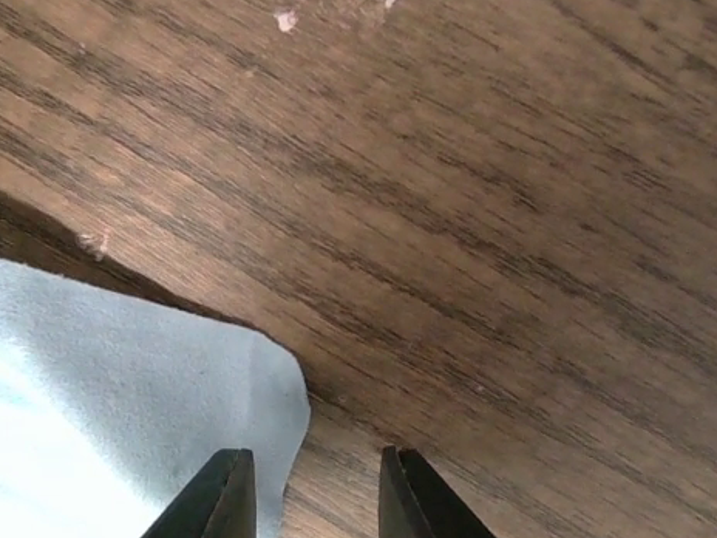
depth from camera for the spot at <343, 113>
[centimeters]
9.2

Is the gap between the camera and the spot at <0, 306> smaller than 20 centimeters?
Yes.

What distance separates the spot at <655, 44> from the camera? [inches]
3.5

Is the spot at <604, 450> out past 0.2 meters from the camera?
No.

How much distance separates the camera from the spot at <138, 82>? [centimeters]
9.1

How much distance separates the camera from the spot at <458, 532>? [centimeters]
6.8

